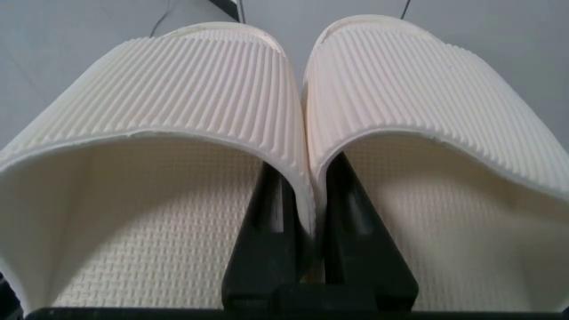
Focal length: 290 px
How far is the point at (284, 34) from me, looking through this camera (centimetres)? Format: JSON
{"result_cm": 49.7}
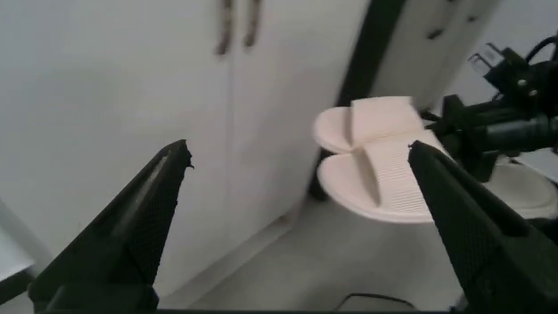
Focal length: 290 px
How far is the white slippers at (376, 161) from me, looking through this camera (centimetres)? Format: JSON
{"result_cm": 29.7}
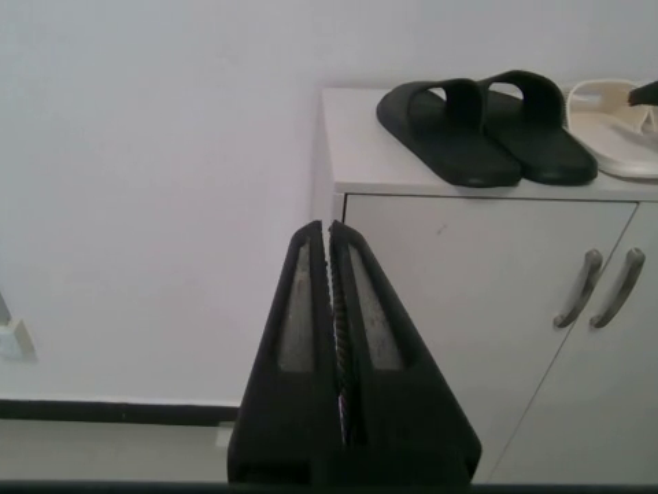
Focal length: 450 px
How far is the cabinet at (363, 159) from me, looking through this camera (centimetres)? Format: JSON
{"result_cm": 43.4}
